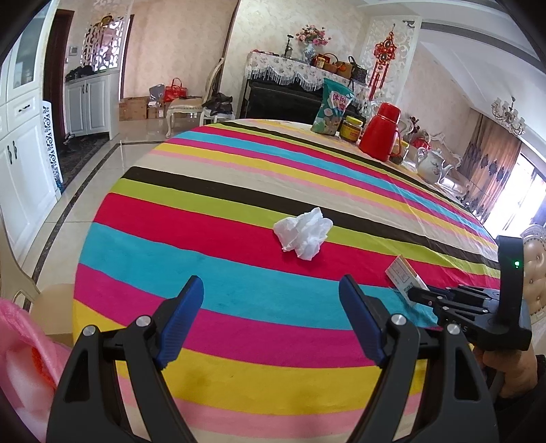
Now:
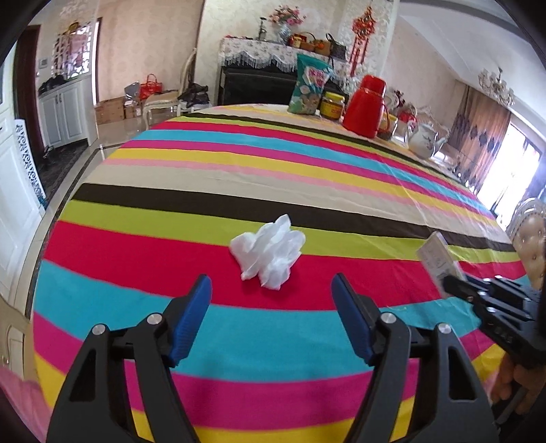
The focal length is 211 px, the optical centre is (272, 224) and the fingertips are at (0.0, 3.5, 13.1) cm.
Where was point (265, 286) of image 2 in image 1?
[300, 257]
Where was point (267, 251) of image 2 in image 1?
[303, 231]
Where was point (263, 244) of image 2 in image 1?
[301, 226]
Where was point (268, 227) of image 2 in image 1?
[306, 214]
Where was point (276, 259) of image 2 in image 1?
[311, 237]
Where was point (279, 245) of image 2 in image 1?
[313, 227]
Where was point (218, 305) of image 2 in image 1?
[264, 268]
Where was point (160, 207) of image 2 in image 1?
[213, 195]
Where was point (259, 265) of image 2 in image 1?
[297, 241]
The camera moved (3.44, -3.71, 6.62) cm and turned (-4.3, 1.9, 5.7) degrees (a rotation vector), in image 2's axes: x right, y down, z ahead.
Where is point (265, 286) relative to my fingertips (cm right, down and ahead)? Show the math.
Same point in image 1: (300, 257)
Lens distortion: small
Corrected for the turn = (300, 257) rotated by (4.3, -1.9, -5.7) degrees = (295, 238)
Disparity in y = 238 - 286 = -48 px
Pixels from centre = 238 - 224 = 14 px
Depth = (focal length · move down - pixels from centre · move ahead) / disparity = (211 · (-3.71) - 14 · 6.62) / (-48) = (-782.81 - 92.68) / (-48) = -875.49 / (-48) = 18.2 cm
Right of the camera ≈ -0.6 cm
Down from the camera ≈ 5.5 cm
From the fingertips = (right, down, depth) - fingertips = (-0.6, 5.5, 18.2) - (0.0, 3.5, 13.1) = (-0.6, 2.0, 5.1) cm
Between the fingers? no
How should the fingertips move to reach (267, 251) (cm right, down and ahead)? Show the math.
Same point in image 1: (303, 231)
Lens distortion: small
Corrected for the turn = (303, 231) rotated by (4.3, -1.9, -5.7) degrees = (296, 212)
Disparity in y = 212 - 251 = -39 px
Pixels from centre = 212 - 224 = -12 px
Depth = (focal length · move down - pixels from centre · move ahead) / disparity = (211 · (-3.71) - (-12) · 6.62) / (-39) = (-782.81 - (-79.44)) / (-39) = -703.37 / (-39) = 18.0 cm
Right of the camera = (x - centre x) · depth / focal length = (267 - 272) · 18.0 / 211 = -0.4 cm
Down from the camera = (y - centre y) · depth / focal length = (251 - 224) · 18.0 / 211 = 2.3 cm
From the fingertips = (right, down, depth) - fingertips = (-0.4, 2.3, 18.0) - (0.0, 3.5, 13.1) = (-0.4, -1.2, 4.9) cm
Between the fingers? no
